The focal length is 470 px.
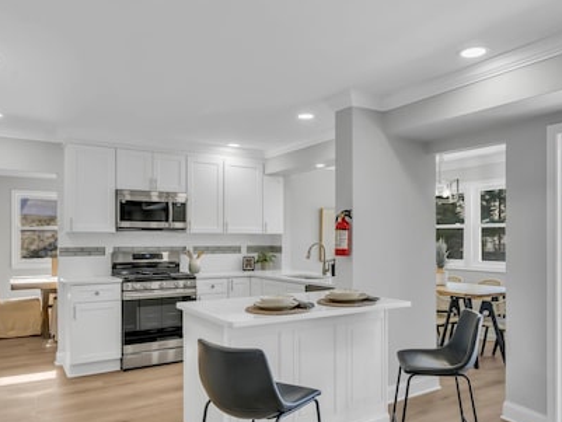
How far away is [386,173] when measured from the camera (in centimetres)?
391

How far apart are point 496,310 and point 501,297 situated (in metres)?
0.19

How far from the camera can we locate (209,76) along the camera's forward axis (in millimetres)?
3476

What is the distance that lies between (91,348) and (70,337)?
232mm

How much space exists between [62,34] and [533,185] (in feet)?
10.2

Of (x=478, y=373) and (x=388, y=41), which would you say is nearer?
(x=388, y=41)

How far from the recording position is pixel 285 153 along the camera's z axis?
5.95 meters

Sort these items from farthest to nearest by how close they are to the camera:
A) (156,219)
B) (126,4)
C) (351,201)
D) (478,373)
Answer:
(156,219)
(478,373)
(351,201)
(126,4)

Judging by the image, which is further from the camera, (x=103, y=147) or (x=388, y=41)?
(x=103, y=147)

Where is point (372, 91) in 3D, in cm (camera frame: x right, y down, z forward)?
(71, -92, 369)

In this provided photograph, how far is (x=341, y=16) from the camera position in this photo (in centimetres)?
250

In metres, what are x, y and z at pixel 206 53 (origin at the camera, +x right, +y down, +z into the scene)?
(-0.46, -0.98, 3.06)

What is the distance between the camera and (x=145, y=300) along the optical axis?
16.8ft

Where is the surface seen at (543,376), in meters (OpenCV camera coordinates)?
(1.80, 1.13, 3.08)

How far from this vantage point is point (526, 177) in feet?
10.7

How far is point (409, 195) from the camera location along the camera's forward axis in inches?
159

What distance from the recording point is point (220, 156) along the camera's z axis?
600 cm

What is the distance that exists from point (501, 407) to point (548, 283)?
1.17 m

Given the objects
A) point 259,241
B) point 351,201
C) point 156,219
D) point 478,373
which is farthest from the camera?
point 259,241

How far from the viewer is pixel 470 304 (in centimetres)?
500

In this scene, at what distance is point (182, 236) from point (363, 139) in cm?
306

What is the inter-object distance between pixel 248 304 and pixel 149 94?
6.56 feet

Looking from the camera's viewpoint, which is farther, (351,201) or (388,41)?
(351,201)
